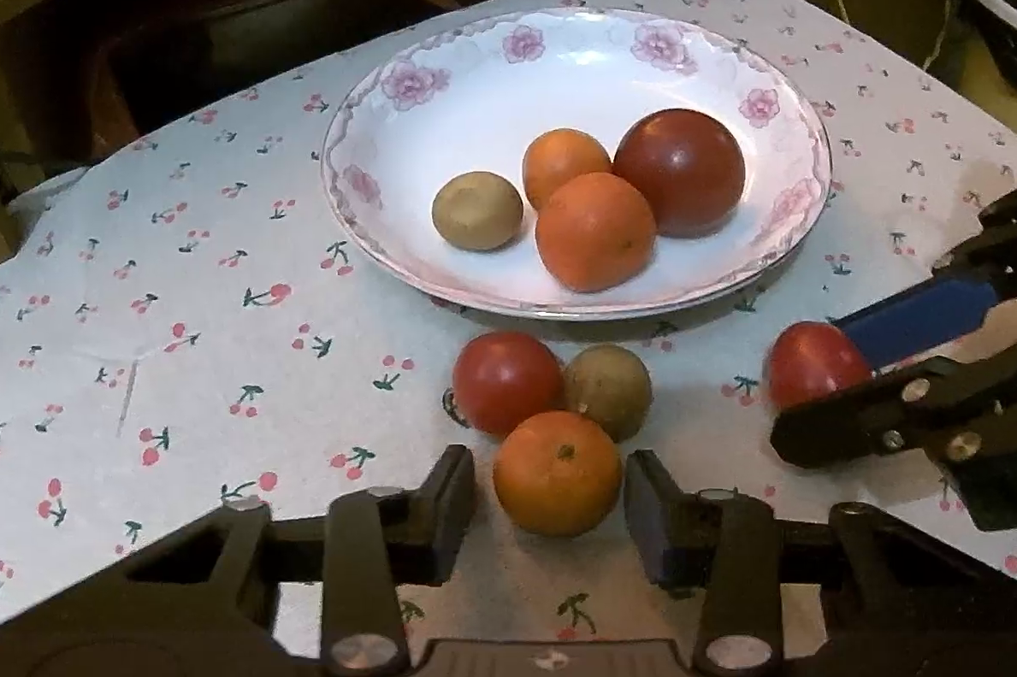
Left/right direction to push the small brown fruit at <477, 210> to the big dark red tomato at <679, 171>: right.
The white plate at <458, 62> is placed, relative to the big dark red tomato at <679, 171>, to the left in this shot.
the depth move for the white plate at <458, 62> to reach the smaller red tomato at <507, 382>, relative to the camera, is closer
